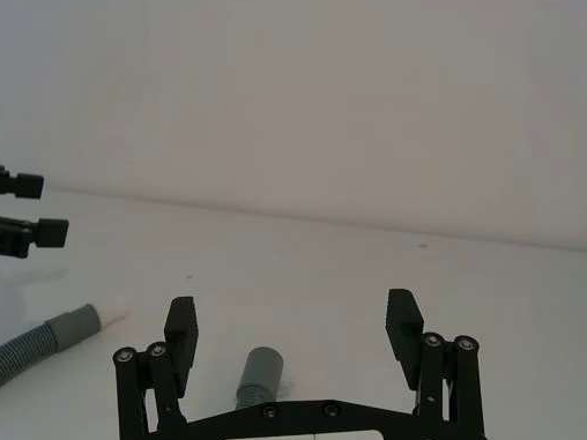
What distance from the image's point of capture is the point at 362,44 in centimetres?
49.2

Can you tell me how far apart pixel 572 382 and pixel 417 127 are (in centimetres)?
29.5

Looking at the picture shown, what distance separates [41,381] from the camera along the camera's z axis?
1.063ft

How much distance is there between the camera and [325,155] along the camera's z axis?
0.56m

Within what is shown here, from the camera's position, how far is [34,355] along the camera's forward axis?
33.3cm

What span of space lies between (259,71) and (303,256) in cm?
22.0

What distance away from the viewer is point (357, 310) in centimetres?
43.7

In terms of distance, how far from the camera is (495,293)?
1.573ft

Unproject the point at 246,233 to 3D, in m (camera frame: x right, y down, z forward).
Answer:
(-0.055, 0.016, 0.533)

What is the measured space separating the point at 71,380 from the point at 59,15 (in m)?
0.43

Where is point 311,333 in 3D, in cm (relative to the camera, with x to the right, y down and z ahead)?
(1.5, 10.0, 40.4)

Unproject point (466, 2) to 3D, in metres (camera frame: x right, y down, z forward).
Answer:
(0.176, -0.222, 0.465)

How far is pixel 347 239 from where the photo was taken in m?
0.55

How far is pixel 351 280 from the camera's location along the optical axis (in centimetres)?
47.9

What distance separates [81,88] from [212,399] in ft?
1.44

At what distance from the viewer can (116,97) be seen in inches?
22.30

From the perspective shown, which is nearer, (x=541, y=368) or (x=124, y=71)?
(x=541, y=368)

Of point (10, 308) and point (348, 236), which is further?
point (348, 236)

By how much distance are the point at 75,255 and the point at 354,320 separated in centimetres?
29.7

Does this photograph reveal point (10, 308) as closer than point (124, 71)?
Yes

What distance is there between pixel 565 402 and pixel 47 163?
65.6 cm
